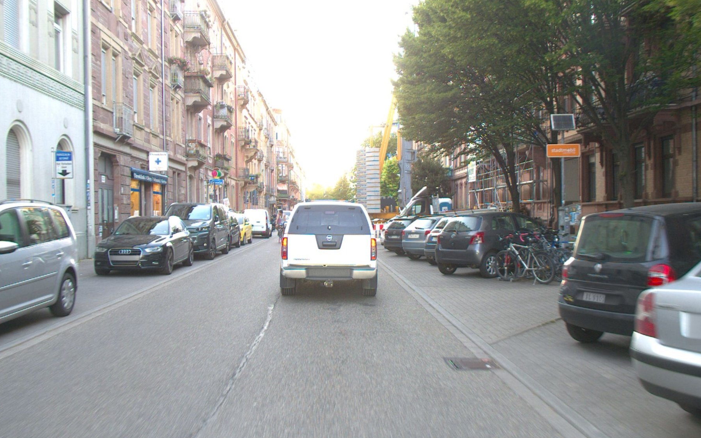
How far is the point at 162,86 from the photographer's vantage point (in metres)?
30.8

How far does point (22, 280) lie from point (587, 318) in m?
6.82

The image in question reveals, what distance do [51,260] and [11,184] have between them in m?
9.02

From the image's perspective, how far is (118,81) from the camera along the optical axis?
943 inches

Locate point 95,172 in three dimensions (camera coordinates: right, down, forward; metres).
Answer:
(-8.56, -1.50, 21.15)

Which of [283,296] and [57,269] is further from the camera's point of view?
[283,296]

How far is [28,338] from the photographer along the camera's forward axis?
24.9 ft

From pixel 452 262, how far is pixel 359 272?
577 centimetres

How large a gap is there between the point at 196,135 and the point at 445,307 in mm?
30825

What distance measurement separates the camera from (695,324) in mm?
4024

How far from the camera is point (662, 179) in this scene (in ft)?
75.2

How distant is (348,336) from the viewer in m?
8.19

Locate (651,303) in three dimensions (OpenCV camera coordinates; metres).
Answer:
(2.14, 0.57, 4.49)

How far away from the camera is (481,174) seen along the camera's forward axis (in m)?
49.1

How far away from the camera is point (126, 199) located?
24337 millimetres

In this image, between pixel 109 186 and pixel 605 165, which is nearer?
pixel 109 186

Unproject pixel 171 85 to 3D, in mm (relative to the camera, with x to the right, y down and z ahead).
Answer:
(-9048, -6444, 31830)

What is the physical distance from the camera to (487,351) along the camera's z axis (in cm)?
734

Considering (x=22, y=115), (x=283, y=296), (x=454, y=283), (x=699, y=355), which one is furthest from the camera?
(x=22, y=115)

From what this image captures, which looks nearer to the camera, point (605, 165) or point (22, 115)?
point (22, 115)

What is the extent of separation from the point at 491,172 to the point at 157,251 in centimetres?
3447

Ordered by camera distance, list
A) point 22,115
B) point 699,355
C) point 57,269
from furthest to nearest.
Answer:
point 22,115 > point 57,269 > point 699,355

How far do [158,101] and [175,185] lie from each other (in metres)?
4.78
